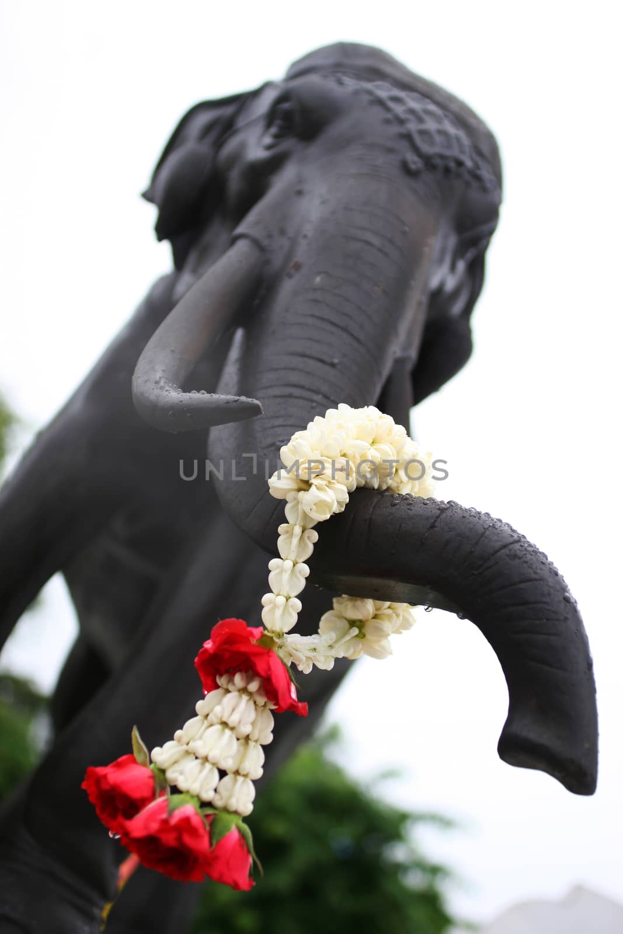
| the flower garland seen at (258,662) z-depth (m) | 0.789 |
